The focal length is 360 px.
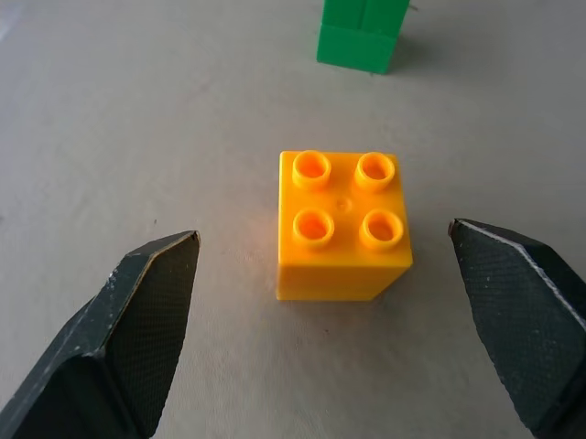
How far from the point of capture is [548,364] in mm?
63

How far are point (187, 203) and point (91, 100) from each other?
71 millimetres

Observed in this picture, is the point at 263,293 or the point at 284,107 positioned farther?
the point at 284,107

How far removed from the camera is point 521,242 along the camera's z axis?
75 mm

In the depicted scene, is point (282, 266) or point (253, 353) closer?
point (282, 266)

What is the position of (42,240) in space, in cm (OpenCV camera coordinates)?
(-9.0, 0.8, 13.0)

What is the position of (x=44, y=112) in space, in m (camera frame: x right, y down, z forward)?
(-0.107, -0.046, 0.155)

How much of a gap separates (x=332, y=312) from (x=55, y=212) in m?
0.108

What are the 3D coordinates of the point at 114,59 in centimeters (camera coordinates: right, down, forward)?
(-8.4, -7.6, 17.2)

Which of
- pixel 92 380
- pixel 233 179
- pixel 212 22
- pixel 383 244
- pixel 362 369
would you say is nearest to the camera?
pixel 92 380

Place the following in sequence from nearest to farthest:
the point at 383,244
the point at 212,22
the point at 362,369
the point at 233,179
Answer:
the point at 383,244 < the point at 362,369 < the point at 233,179 < the point at 212,22

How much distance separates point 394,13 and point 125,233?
0.138 meters

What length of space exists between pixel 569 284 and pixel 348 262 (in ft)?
0.145

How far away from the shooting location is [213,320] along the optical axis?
120 millimetres

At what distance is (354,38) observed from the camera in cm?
16.0

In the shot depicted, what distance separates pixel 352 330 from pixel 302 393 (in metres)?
0.025

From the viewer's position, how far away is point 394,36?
0.510 ft

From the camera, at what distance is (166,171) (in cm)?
14.5

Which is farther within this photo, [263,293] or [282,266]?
[263,293]

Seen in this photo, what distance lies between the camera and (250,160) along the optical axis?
0.489 feet

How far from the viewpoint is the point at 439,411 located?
0.108m

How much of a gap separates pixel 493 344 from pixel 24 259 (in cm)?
14.6

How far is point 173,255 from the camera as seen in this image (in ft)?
0.269
